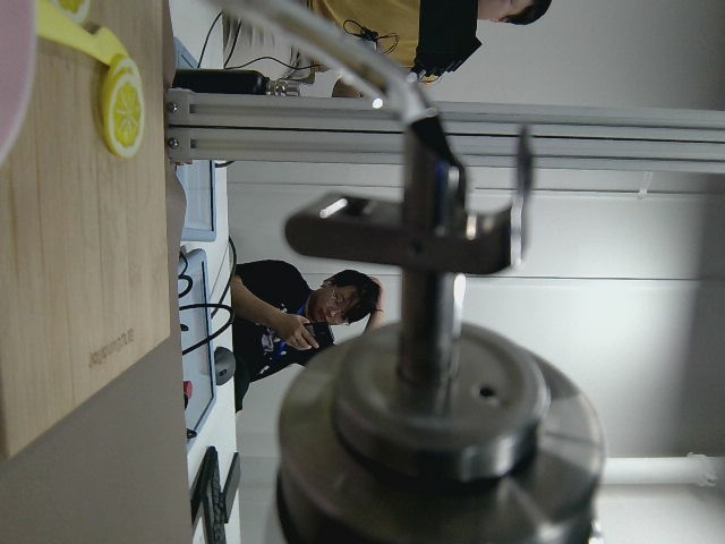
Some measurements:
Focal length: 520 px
The scene depth at pixel x=347, y=302 is 75.2 inches.
Along the camera's viewing axis, pixel x=578, y=422 is 6.5 inches out.
Pixel x=137, y=410 and pixel x=540, y=458 differ in depth, and the closer of them is pixel x=540, y=458.
Pixel x=50, y=302 is at a depth of 11.3 inches.
Between pixel x=330, y=129 and pixel x=427, y=401, the greater distance from the camera belongs to pixel x=330, y=129.
A straight line from pixel x=50, y=302 to pixel x=427, y=401 would be 9.1 inches long.
The 3D distance between pixel x=330, y=129 and pixel x=347, y=302 comes to 56.2 inches.
